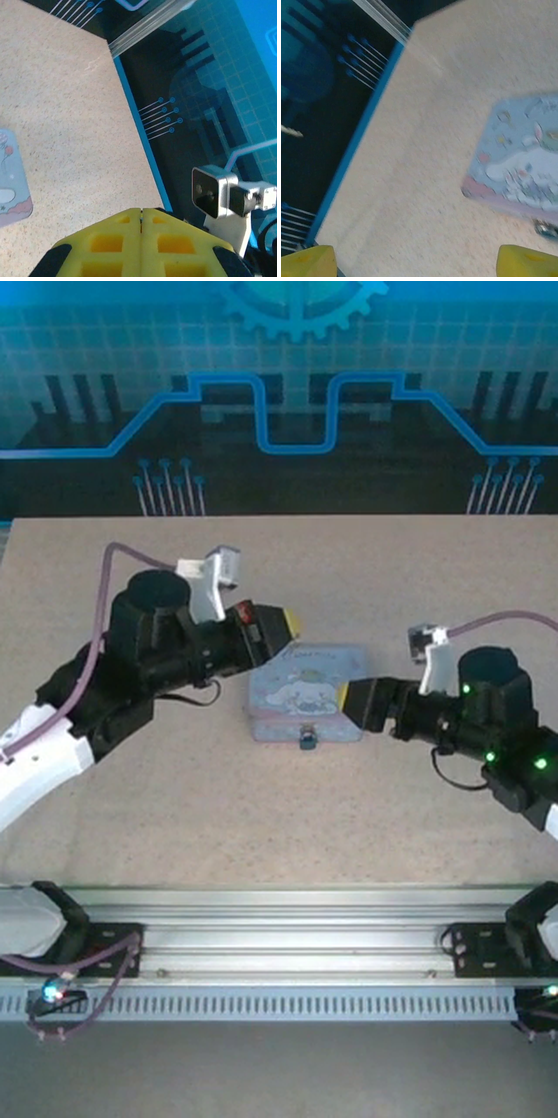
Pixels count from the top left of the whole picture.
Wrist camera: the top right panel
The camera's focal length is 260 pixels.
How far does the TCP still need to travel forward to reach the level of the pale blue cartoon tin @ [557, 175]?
about 0.135 meters
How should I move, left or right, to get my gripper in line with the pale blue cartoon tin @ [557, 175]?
right
